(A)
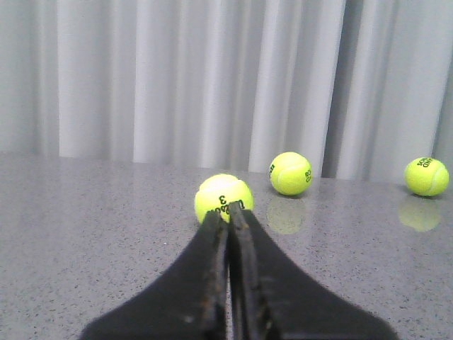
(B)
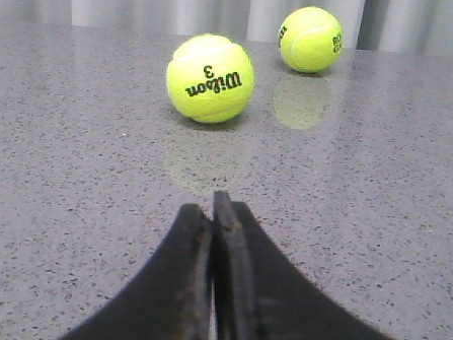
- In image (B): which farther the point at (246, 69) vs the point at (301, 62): the point at (301, 62)
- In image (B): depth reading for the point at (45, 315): 20.5 cm
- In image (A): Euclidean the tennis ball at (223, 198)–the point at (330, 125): 37.9 cm
